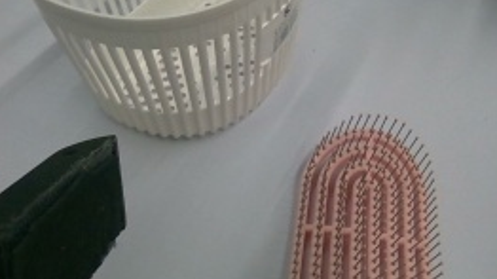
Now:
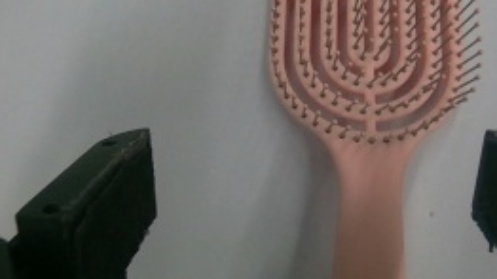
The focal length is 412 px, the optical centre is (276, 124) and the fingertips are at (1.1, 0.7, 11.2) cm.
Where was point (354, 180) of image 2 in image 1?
out of view
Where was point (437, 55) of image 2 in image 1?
out of view
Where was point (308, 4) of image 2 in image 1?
[321, 240]
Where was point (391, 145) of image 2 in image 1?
out of view
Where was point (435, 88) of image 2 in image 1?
out of view
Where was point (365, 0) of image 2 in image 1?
[362, 243]
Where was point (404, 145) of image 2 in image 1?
out of view
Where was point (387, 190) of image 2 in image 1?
out of view
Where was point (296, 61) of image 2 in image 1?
out of view
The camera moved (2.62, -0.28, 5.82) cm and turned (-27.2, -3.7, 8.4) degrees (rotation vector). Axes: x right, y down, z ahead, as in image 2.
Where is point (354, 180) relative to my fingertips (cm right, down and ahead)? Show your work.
Match in image 1: out of view, so can't triangulate
Depth by eye ≈ 13.2 cm
Right of the camera = (x − centre x) × depth / focal length = (354 − 276) × 13.2 / 412 = 2.5 cm
Down from the camera = (y − centre y) × depth / focal length = (180 − 124) × 13.2 / 412 = 1.8 cm
From the fingertips = (right, down, depth) − fingertips = (2.5, 1.8, 13.2) − (1.1, 0.7, 11.2) = (1.4, 1.1, 2.0) cm
Would closing now pinch that exact spot? no
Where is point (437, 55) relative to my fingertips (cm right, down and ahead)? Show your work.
Match in image 1: out of view, so can't triangulate
Depth by eye ≈ 14.8 cm
Right of the camera = (x − centre x) × depth / focal length = (437 − 276) × 14.8 / 412 = 5.8 cm
Down from the camera = (y − centre y) × depth / focal length = (55 − 124) × 14.8 / 412 = -2.5 cm
From the fingertips = (right, down, depth) − fingertips = (5.8, -2.5, 14.8) − (1.1, 0.7, 11.2) = (4.7, -3.2, 3.6) cm
Would closing now pinch that exact spot? no
